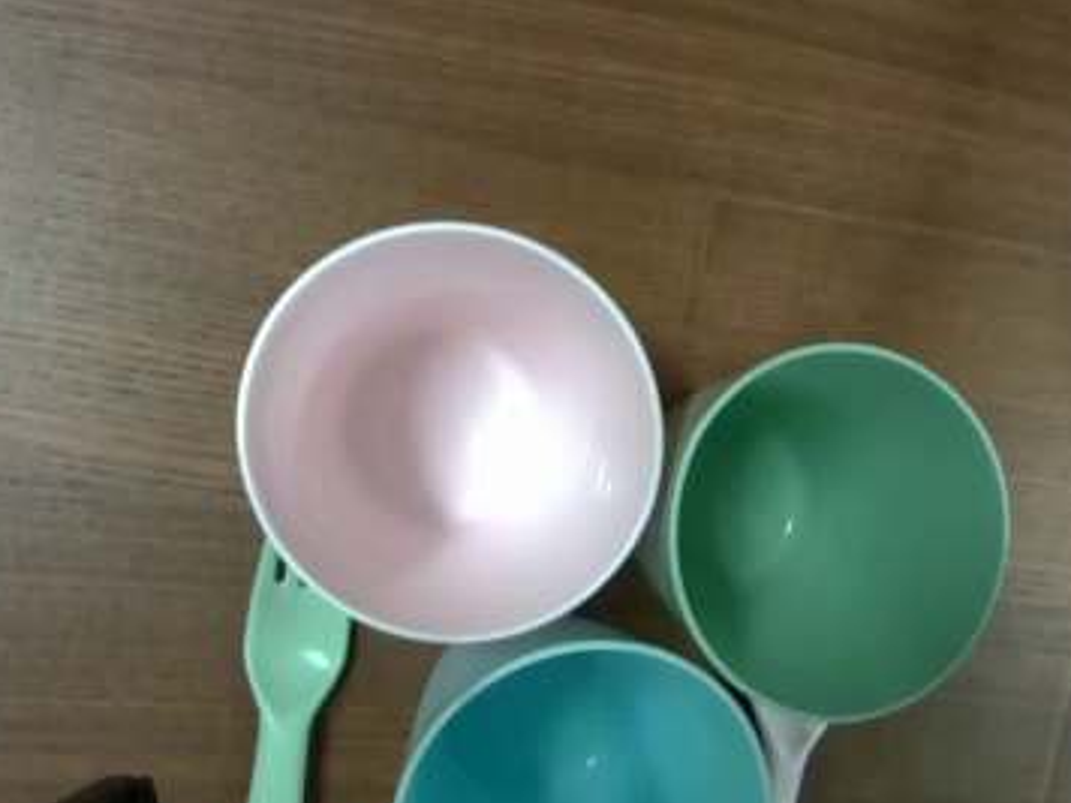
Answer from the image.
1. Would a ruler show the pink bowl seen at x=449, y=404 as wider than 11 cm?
No
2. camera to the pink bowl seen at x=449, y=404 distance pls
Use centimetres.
25.5 cm.
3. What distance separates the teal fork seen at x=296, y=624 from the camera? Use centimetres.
Roughly 24.7 cm.
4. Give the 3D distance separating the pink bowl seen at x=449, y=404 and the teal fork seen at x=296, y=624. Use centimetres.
My estimate is 6.8 cm.
